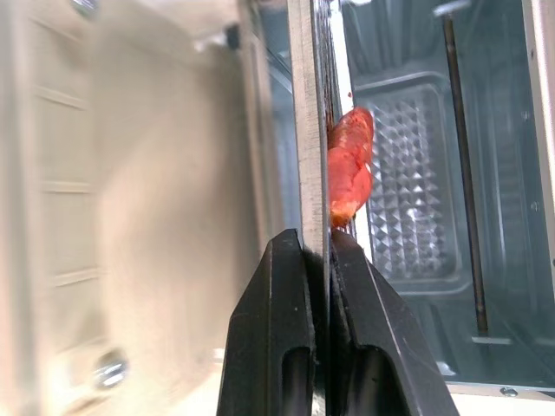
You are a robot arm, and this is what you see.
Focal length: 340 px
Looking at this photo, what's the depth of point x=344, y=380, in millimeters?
61 millimetres
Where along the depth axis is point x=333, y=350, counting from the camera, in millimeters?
66 millimetres
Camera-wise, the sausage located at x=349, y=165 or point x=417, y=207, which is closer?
The sausage located at x=349, y=165
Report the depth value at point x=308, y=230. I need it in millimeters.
74 millimetres
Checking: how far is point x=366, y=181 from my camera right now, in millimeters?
104 millimetres
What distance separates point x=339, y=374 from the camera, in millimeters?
63 millimetres
